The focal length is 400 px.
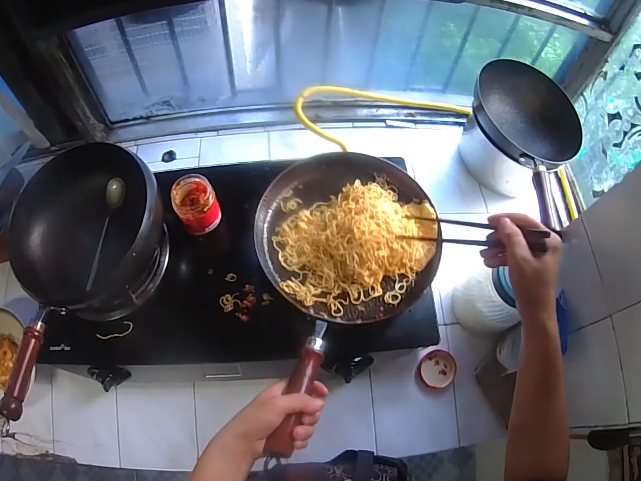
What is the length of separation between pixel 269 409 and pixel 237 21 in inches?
27.90

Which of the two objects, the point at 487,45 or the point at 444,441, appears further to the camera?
the point at 487,45

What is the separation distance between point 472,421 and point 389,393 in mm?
166

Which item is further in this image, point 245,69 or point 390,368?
point 245,69

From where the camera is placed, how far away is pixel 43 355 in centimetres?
53.4

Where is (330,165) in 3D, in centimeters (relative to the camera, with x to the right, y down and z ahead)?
(1.7, -12.7, 65.6)

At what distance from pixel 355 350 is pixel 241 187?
0.353 metres

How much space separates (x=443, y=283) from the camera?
714 mm

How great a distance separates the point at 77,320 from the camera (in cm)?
55.4

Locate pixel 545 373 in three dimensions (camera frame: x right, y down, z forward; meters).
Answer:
(0.234, 0.131, 0.340)

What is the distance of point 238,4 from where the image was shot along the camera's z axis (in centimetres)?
66.1

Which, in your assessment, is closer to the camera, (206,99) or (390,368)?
(390,368)

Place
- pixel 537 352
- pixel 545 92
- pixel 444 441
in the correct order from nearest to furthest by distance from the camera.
pixel 537 352
pixel 444 441
pixel 545 92

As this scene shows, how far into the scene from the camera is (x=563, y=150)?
68.6cm

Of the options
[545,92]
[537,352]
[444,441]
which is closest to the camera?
[537,352]

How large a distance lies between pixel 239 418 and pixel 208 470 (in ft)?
0.234

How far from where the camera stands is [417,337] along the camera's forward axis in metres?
0.619

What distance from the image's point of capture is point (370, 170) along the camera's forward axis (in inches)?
26.68

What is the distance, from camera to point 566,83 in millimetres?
765

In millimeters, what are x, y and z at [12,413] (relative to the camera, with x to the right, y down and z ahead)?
(-393, 210, 350)

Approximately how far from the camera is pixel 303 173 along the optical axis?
64.4 centimetres

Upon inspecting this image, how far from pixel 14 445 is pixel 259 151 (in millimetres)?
807

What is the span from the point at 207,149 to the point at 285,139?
0.560 feet
